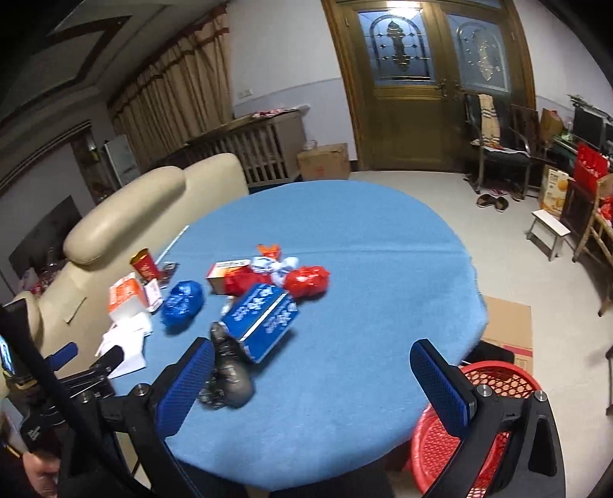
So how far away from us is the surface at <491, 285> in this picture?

99.4 centimetres

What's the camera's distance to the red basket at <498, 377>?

26.1 centimetres

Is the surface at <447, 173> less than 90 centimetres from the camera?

No

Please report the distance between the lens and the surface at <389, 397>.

23.7 centimetres

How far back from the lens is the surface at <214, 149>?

210.3 centimetres

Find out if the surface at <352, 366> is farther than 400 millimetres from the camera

No

